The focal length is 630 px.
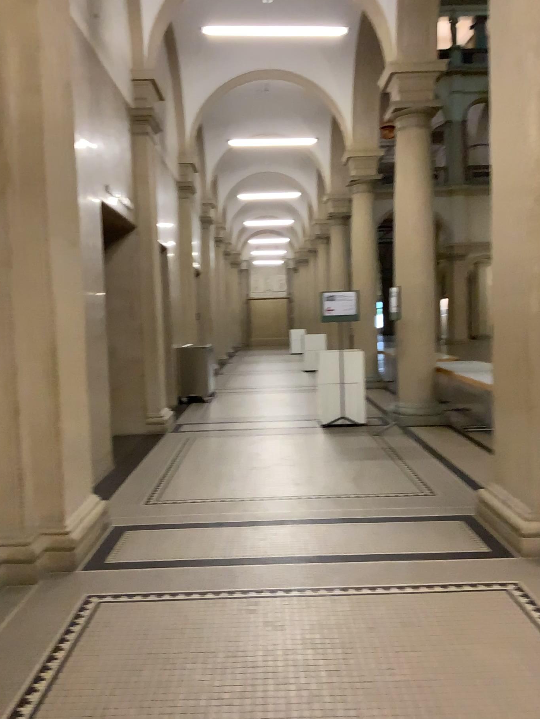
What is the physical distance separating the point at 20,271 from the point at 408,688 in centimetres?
299

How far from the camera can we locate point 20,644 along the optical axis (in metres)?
2.94

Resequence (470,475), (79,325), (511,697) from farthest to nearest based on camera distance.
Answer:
(470,475)
(79,325)
(511,697)

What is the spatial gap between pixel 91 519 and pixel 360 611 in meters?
2.05

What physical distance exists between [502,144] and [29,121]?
287cm

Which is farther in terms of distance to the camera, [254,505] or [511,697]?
[254,505]

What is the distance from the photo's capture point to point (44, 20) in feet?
12.3

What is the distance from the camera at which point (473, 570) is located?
11.8 ft

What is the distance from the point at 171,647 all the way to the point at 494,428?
2.62 meters

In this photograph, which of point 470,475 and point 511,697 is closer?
point 511,697

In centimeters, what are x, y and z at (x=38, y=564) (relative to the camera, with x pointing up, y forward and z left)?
(-120, 371, 136)

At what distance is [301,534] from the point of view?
4247 mm

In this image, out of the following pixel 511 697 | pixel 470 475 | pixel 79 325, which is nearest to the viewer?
pixel 511 697

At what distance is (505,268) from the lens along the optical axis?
4.01 m

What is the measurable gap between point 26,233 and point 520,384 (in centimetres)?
318

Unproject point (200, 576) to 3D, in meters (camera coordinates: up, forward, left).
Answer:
(-1.25, 3.65, 0.40)

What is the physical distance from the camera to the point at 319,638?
2.91 metres

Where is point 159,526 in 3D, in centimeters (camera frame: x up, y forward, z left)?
(-119, 453, 79)

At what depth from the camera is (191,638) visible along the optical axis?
9.68 feet

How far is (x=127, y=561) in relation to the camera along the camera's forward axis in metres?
3.90

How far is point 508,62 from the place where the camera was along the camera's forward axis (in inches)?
151

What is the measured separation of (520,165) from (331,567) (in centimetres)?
266
